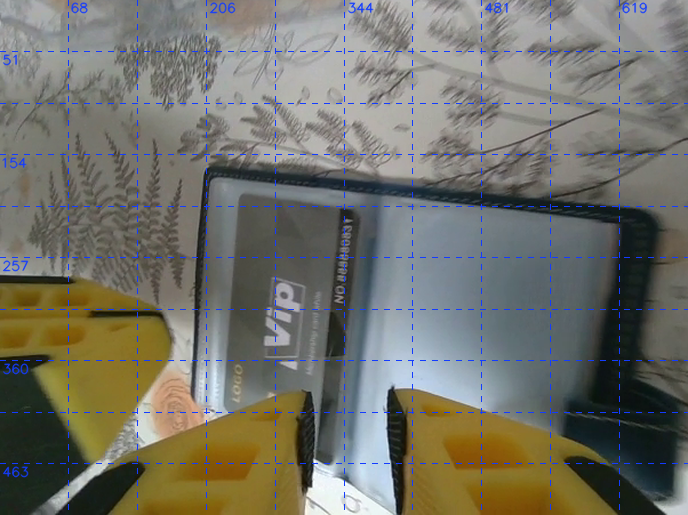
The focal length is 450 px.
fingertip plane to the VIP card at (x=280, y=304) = 6.4 centimeters
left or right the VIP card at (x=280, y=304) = left
